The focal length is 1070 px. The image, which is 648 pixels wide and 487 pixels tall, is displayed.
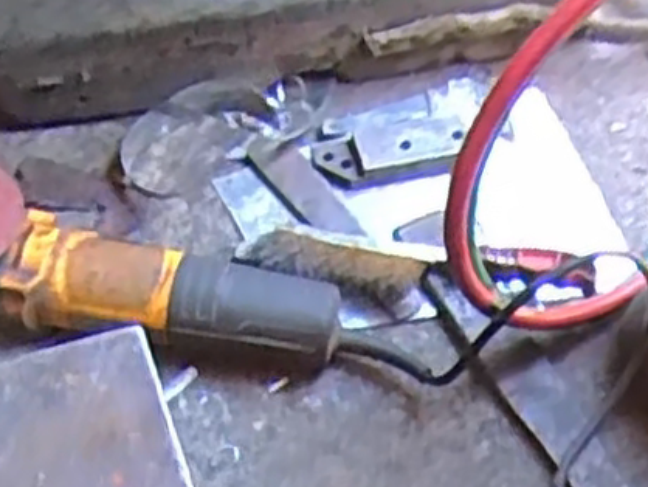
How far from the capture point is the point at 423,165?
79.0 centimetres

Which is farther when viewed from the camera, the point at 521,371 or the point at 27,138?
the point at 27,138

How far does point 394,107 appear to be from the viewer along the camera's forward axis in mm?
834

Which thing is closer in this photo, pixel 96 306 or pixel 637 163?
pixel 96 306

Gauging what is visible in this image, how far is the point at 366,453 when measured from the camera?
672 millimetres

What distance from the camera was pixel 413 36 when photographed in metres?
0.818

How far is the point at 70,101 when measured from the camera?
0.783 metres

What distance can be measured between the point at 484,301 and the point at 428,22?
274mm

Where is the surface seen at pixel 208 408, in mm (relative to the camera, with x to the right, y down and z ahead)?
(-74, 106, 686)

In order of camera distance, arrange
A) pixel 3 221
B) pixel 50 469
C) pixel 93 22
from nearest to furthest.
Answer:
pixel 50 469, pixel 3 221, pixel 93 22

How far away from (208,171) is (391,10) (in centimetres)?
18.0

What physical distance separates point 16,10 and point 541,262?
0.385 m

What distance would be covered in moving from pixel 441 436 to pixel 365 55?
12.13 inches

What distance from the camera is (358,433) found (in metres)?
0.680

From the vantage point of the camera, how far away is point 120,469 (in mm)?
395

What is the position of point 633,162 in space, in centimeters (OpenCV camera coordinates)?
(23.9, -6.3, 81.4)

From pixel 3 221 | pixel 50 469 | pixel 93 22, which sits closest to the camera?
pixel 50 469

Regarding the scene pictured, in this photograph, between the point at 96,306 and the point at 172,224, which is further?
the point at 172,224

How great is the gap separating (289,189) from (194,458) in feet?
0.705

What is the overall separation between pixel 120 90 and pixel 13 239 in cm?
17.8

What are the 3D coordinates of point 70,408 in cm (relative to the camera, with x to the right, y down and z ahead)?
(-9.5, 6.3, 40.9)

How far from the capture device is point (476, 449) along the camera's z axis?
0.670m

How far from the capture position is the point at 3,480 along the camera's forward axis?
39.2 cm
